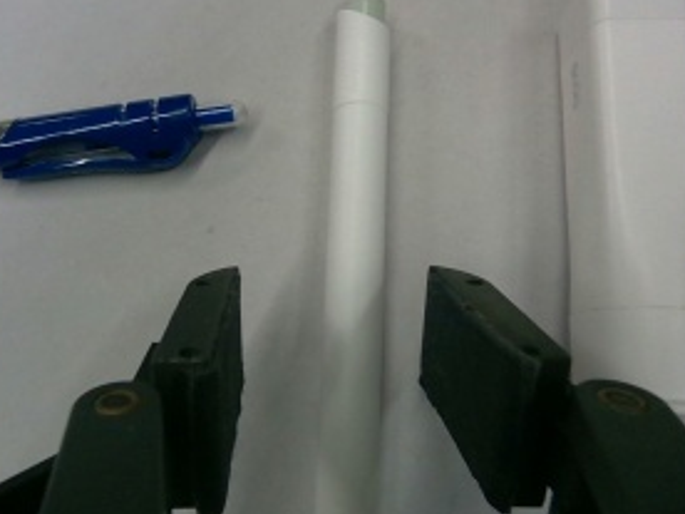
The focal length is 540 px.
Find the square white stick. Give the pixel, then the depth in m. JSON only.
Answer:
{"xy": [641, 199], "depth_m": 0.110}

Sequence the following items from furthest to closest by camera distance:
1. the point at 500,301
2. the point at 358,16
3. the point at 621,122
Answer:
the point at 358,16 → the point at 621,122 → the point at 500,301

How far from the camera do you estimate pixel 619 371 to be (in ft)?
0.344

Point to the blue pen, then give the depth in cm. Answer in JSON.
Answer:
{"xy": [16, 145], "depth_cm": 12.4}

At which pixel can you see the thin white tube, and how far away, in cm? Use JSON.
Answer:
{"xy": [356, 224], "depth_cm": 12.8}

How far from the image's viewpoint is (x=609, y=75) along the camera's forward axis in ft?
0.382

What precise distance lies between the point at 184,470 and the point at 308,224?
7.5 centimetres

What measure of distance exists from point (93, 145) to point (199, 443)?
0.289ft

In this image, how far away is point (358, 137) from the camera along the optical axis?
13.1cm

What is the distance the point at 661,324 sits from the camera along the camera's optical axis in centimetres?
10.3

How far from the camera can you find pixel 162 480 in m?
0.052

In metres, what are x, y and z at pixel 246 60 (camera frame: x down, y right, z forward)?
(-0.052, -0.025, 0.141)

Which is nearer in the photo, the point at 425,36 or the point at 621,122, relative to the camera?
the point at 621,122

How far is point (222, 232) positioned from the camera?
13.2 centimetres

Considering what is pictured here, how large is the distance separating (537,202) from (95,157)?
107mm

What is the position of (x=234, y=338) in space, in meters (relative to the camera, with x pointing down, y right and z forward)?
(0.014, -0.018, 0.088)

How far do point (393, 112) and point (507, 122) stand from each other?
2.8 cm

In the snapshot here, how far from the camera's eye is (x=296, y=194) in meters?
0.134

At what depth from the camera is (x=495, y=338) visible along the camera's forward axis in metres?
0.078

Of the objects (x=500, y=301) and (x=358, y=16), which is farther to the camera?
(x=358, y=16)
